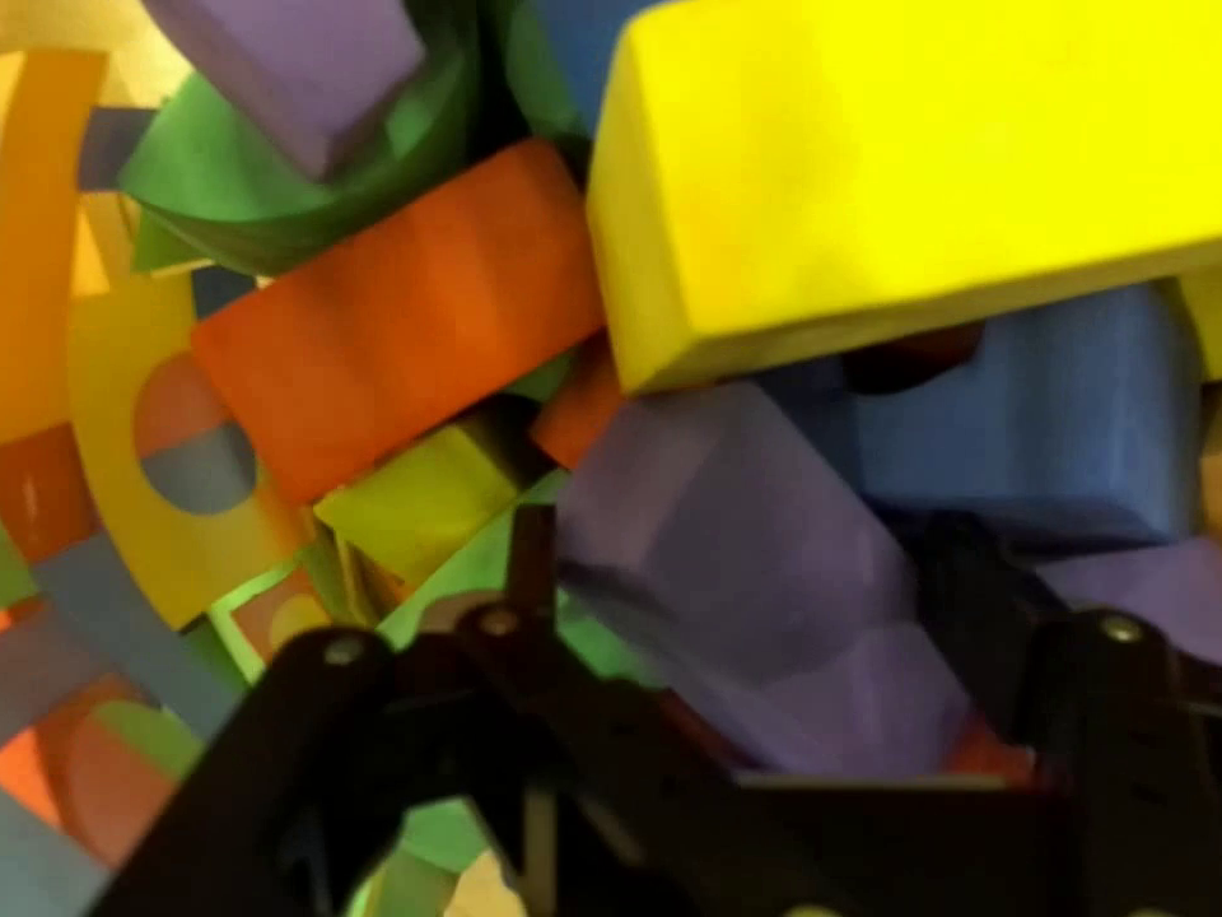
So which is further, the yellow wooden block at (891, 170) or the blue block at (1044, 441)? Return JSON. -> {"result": "blue block"}
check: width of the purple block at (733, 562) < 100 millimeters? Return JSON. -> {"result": true}
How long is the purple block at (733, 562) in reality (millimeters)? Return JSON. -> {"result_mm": 80}
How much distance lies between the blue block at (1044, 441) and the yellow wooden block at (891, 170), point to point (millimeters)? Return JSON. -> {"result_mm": 63}
